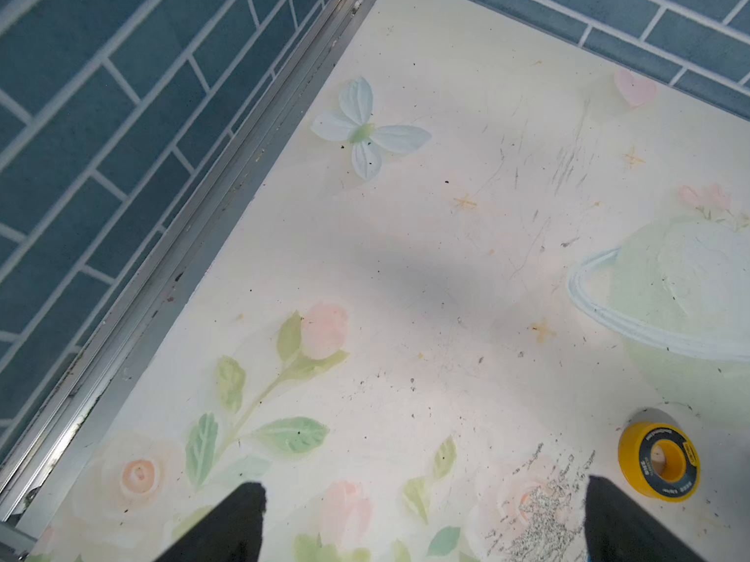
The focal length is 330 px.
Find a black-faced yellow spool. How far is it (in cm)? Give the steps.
Position in the image: (658, 457)
Edge pixels: (619, 461), (698, 461)
Span in pixels = 698 - 619 = 79 px
True span ≈ 6.0 cm
Distance from the camera = focal length * true span / span in pixels = 330 * 6.0 / 79 = 25.1 cm
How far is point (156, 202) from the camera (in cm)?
32.1
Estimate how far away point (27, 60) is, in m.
0.199
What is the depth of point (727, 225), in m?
0.354
